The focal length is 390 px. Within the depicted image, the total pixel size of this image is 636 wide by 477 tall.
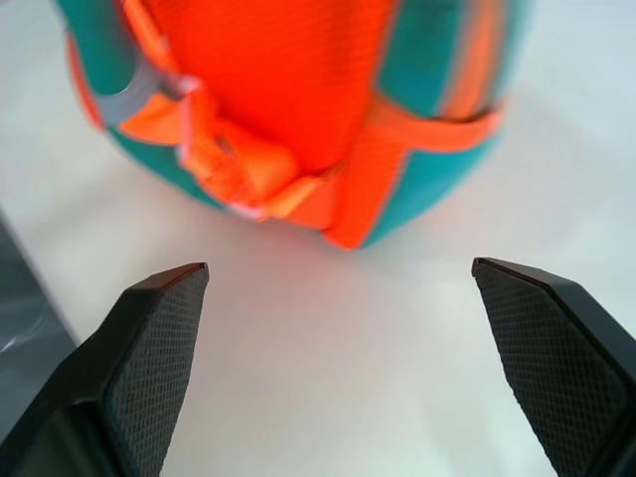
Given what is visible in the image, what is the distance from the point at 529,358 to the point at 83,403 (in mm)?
80

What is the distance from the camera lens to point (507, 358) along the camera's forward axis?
0.088 meters

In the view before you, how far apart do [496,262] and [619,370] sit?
1.57 inches

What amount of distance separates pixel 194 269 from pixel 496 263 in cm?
7.4

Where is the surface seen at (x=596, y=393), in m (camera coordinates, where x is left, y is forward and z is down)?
(-0.045, 0.061, 0.024)

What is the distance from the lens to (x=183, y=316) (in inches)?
3.36

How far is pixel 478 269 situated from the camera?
105 mm

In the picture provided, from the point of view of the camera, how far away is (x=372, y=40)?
4.06 inches

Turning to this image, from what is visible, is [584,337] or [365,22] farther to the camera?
[365,22]

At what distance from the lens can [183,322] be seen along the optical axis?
8.5cm

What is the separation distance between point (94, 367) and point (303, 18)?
0.096 metres

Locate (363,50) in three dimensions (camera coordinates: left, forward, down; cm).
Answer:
(-1.4, 10.6, -5.1)

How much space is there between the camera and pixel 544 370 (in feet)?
0.241

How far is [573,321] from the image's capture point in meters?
0.067

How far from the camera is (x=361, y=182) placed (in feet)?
0.471

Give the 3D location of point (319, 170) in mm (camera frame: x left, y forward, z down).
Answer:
(-2, 143, -25)

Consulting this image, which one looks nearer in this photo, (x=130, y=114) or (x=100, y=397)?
(x=100, y=397)

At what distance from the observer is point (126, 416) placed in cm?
6.0

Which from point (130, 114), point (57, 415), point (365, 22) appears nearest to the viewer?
point (57, 415)

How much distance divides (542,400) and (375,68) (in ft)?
0.296

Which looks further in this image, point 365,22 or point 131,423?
point 365,22

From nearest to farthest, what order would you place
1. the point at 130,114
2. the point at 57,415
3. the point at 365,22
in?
the point at 57,415 < the point at 365,22 < the point at 130,114
